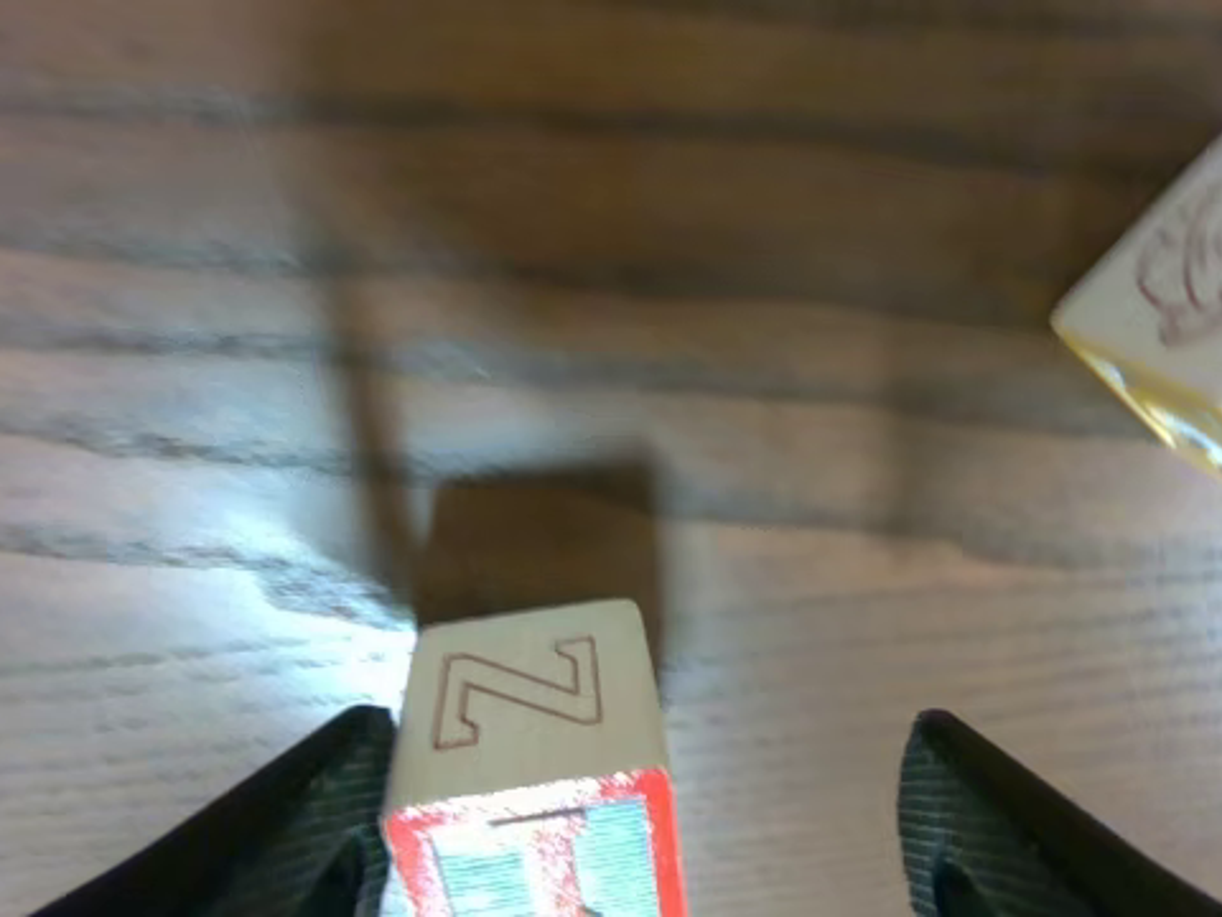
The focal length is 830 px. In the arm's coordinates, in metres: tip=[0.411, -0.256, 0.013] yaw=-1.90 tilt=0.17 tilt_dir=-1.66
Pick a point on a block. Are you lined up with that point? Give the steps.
Block: at (530, 801)
Where the gripper would land: (635, 751)
Gap right in the image ≈ -0.013 m
Gap up in the image ≈ 0.003 m
Image right, in the arm's axes = (cos(yaw), sin(yaw)) = (cos(-1.90), sin(-1.90)) = (-0.323, -0.946)
Image up, in the arm's axes = (-sin(yaw), cos(yaw)) = (0.946, -0.323)
Move = gap right × image right + gap up × image up = -0.013 × (-0.323, -0.946) + 0.003 × (0.946, -0.323) = (0.007, 0.011) m
Target = tip + move = (0.411, -0.256) + (0.007, 0.011) = (0.418, -0.245) m
Distance to move = √(0.007² + 0.011²) = 0.013 m
Lined up (within 0.02 m)? 0.013 < 0.02, so yes
